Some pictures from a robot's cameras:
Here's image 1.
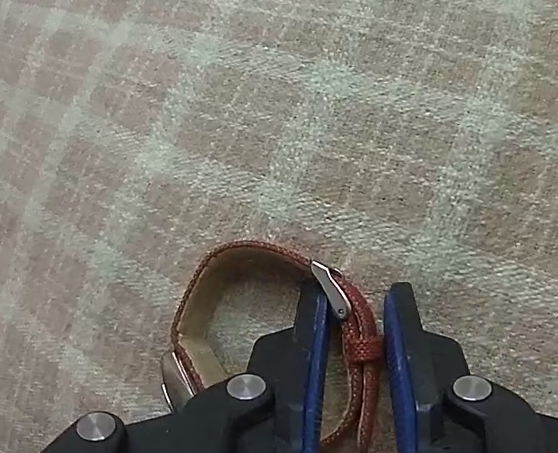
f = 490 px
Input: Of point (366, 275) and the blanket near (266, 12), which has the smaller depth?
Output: point (366, 275)
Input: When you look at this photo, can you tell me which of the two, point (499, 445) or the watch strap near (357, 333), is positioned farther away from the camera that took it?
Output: the watch strap near (357, 333)
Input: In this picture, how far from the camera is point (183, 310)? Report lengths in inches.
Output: 5.6 inches
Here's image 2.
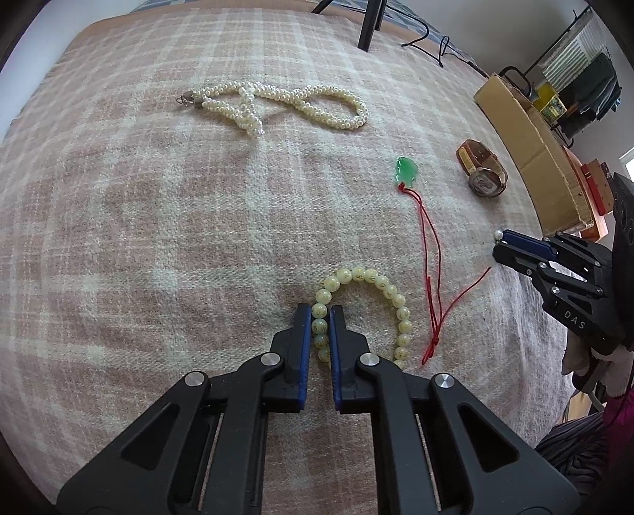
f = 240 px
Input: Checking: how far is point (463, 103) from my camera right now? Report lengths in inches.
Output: 10.1 inches
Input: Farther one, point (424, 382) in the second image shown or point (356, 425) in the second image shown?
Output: point (356, 425) in the second image shown
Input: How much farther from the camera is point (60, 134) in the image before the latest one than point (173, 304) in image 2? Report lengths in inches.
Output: 3.2 inches
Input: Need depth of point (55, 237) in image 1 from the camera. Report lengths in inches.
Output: 6.7 inches
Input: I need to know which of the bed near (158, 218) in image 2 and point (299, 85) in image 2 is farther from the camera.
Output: point (299, 85) in image 2
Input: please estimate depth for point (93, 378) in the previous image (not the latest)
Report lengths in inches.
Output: 6.2 inches
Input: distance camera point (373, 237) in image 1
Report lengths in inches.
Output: 5.1 inches
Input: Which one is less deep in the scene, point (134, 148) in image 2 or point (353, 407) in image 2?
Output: point (353, 407) in image 2
